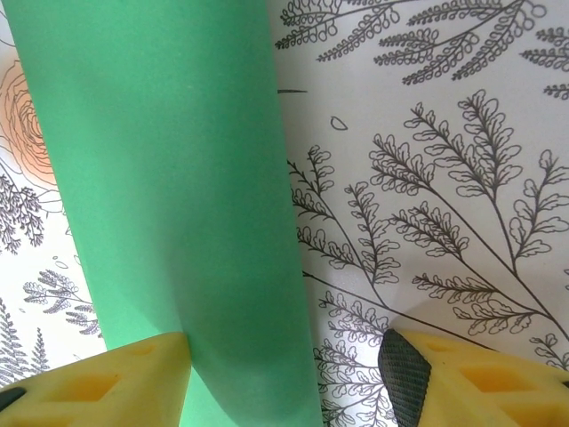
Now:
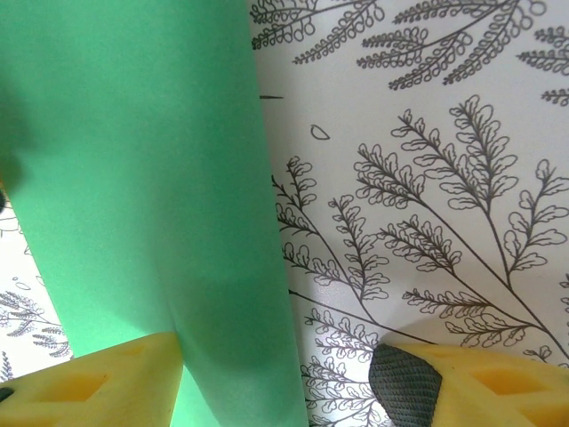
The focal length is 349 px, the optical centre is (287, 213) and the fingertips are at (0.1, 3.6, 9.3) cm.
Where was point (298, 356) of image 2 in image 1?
[311, 339]
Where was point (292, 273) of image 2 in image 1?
[308, 256]
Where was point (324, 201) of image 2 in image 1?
[341, 187]
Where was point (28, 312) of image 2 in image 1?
[63, 290]
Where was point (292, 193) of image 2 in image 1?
[311, 179]
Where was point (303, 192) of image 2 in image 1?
[322, 179]
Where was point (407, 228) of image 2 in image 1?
[418, 214]
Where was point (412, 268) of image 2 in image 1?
[422, 253]
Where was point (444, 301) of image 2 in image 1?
[452, 286]
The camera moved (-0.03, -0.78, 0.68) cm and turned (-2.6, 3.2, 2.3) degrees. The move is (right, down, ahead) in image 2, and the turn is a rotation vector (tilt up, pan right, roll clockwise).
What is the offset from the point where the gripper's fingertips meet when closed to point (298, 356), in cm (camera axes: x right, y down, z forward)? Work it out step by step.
Match in image 1: (311, 339)
Lens distortion: small
Corrected for the turn = (311, 339) rotated by (2.6, -3.2, -2.3) degrees = (296, 320)
Parallax in y = 320 - 356 = -36 px
Pixels from centre = 320 - 213 = 107 px
Depth = (focal length · move down - pixels from centre · move ahead) / parallax = (349 · (-0.78) - 107 · 0.68) / (-36) = (-272.22 - 72.76) / (-36) = -344.98 / (-36) = 9.6 cm
Right of the camera = (x - centre x) · depth / focal length = (298 - 287) · 9.6 / 349 = 0.3 cm
Down from the camera = (y - centre y) · depth / focal length = (356 - 213) · 9.6 / 349 = 3.9 cm
Offset = (right, down, depth) - fingertips = (0.3, 3.9, 9.6) - (0.1, 3.6, 9.3) = (0.2, 0.3, 0.3) cm
Between the fingers? yes
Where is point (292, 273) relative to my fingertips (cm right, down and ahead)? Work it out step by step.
Match in image 1: (308, 256)
Lens distortion: small
Corrected for the turn = (308, 256) rotated by (2.6, -3.2, -2.3) degrees = (290, 239)
Parallax in y = 239 - 273 = -34 px
Pixels from centre = 239 - 213 = 26 px
Depth = (focal length · move down - pixels from centre · move ahead) / parallax = (349 · (-0.78) - 26 · 0.68) / (-34) = (-272.22 - 17.68) / (-34) = -289.9 / (-34) = 8.5 cm
Right of the camera = (x - centre x) · depth / focal length = (292 - 287) · 8.5 / 349 = 0.1 cm
Down from the camera = (y - centre y) · depth / focal length = (273 - 213) · 8.5 / 349 = 1.5 cm
Offset = (right, down, depth) - fingertips = (0.1, 1.5, 8.5) - (0.1, 3.6, 9.3) = (0.0, -2.1, -0.8) cm
Between the fingers? no
